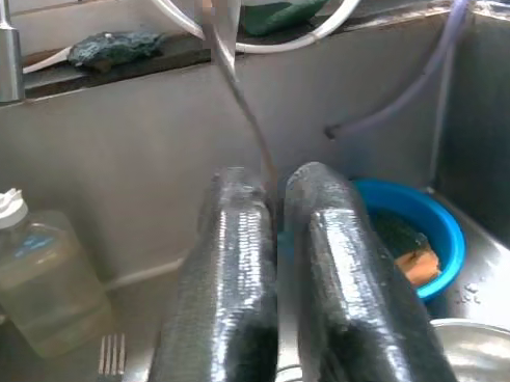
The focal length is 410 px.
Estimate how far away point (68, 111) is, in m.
0.33
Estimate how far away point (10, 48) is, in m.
0.18
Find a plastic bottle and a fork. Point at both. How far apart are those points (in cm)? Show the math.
Plastic bottle: pixel (36, 268), depth: about 32.1 cm
Fork: pixel (109, 373), depth: about 34.8 cm
Difference across the image: about 10.8 cm
Depth difference = 34.8 - 32.1 = 2.7 cm
Straight-line distance = sqrt(difference across the image^2 + depth difference^2) = sqrt(10.8^2 + 2.7^2) = 11.1 cm
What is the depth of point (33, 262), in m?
0.32
